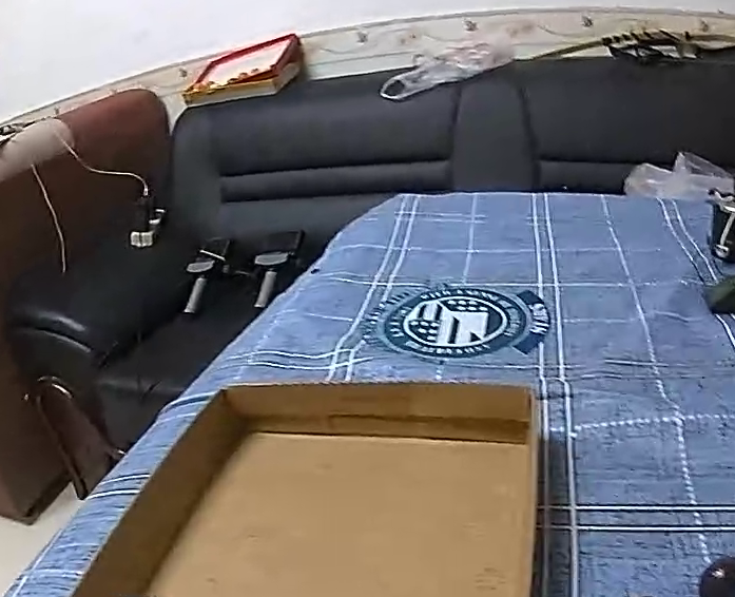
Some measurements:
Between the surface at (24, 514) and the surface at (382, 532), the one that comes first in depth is the surface at (382, 532).
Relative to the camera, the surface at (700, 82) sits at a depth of 1.28m.
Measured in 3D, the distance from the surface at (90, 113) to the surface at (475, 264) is 1.48m.
